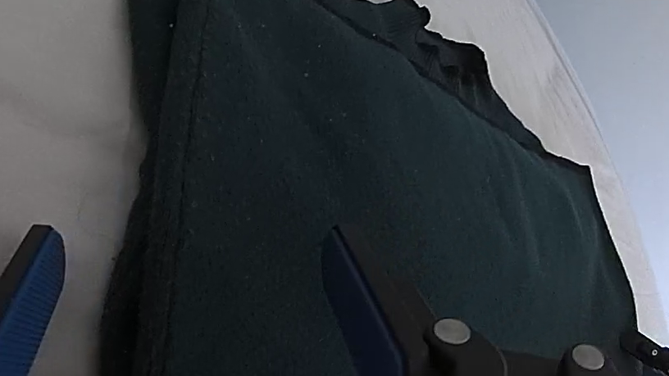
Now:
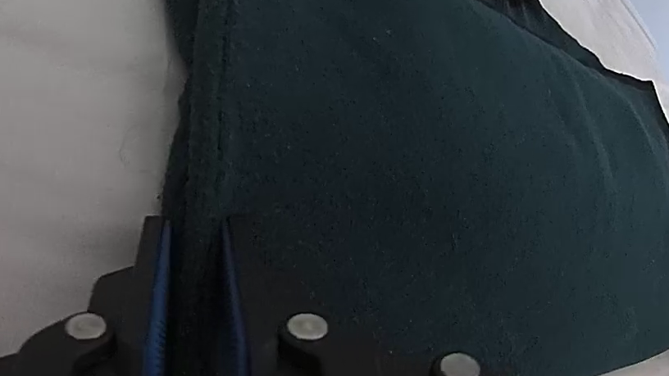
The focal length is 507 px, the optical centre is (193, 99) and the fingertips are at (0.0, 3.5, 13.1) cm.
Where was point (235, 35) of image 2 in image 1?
[201, 109]
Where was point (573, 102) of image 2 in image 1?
[510, 189]
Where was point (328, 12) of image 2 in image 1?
[289, 87]
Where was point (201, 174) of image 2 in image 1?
[160, 242]
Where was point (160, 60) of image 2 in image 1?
[122, 125]
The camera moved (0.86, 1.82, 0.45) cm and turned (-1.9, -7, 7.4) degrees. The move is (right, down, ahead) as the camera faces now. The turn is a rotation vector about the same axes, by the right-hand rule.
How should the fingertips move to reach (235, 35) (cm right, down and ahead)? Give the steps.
Same point in image 1: (201, 109)
Lens distortion: small
With the camera's turn undone = (201, 109) rotated by (1.9, 7, -7.4) degrees = (263, 87)
Shift in y = 87 − 35 = 52 px
Pixels from centre = 87 − 99 = -12 px
Depth = (focal length × move down − pixels from centre × move ahead) / shift = (507 × 1.82 − (-12) × 0.45) / 52 = (922.74 − (-5.4)) / 52 = 928.14 / 52 = 17.8 cm
Right of the camera = (x − centre x) × depth / focal length = (235 − 193) × 17.8 / 507 = 1.5 cm
Down from the camera = (y − centre y) × depth / focal length = (35 − 99) × 17.8 / 507 = -2.2 cm
From the fingertips = (right, down, depth) − fingertips = (1.5, -2.2, 17.8) − (0.0, 3.5, 13.1) = (1.5, -5.7, 4.7) cm
Between the fingers? no
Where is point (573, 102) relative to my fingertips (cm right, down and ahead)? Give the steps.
Same point in image 1: (510, 189)
Lens distortion: too large to triangulate
Depth ≈ 24.8 cm
Right of the camera ≈ 23.4 cm
Down from the camera ≈ 0.2 cm
From the fingertips = (right, down, depth) − fingertips = (23.4, 0.2, 24.8) − (0.0, 3.5, 13.1) = (23.4, -3.3, 11.7) cm
Between the fingers? no
